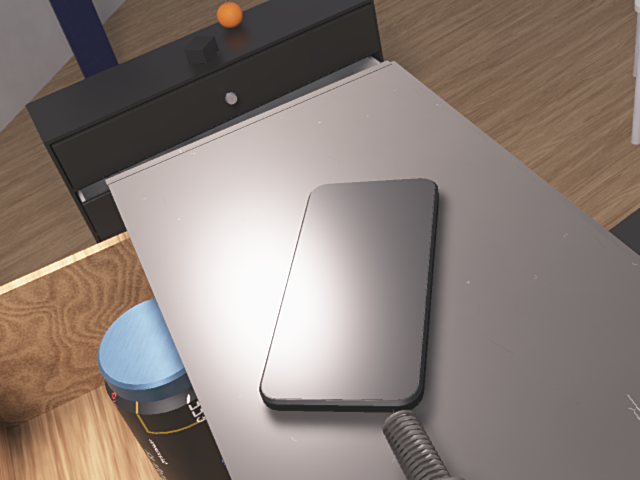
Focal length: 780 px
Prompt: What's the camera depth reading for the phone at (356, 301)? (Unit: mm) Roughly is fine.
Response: around 386 mm

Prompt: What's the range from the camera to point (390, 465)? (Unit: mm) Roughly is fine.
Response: around 325 mm

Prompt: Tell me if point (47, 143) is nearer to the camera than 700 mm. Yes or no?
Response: no

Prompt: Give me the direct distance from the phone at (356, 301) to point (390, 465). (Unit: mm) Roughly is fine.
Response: around 89 mm

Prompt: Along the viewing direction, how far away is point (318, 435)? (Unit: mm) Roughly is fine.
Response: around 343 mm

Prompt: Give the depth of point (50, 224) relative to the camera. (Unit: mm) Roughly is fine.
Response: around 2717 mm

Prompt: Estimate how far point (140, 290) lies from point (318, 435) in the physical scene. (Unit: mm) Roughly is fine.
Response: around 262 mm

